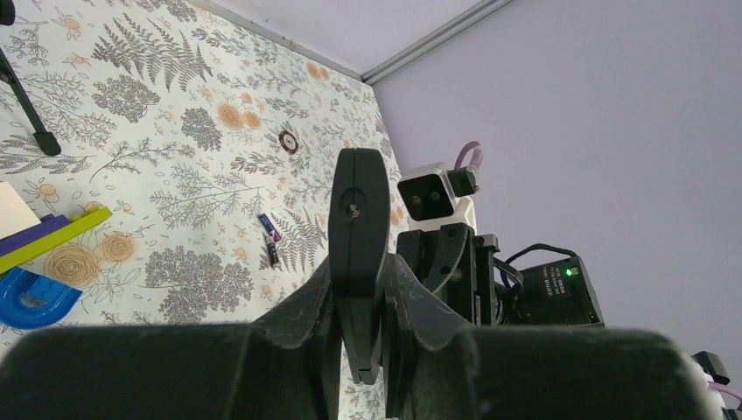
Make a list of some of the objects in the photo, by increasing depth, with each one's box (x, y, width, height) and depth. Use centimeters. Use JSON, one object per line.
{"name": "purple plastic strip", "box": [0, 214, 69, 42], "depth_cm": 29.4}
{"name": "small black battery", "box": [263, 234, 17, 34], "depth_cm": 51.3}

